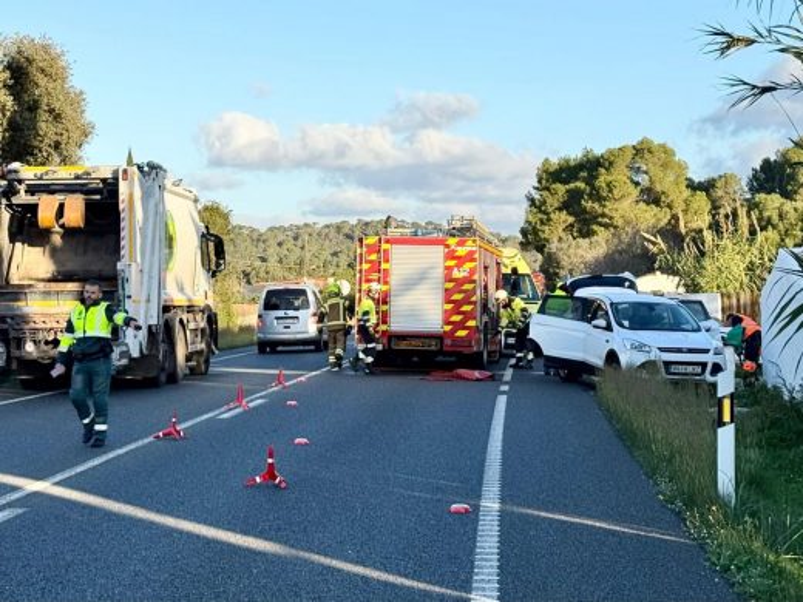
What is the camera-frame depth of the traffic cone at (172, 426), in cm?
1238.3
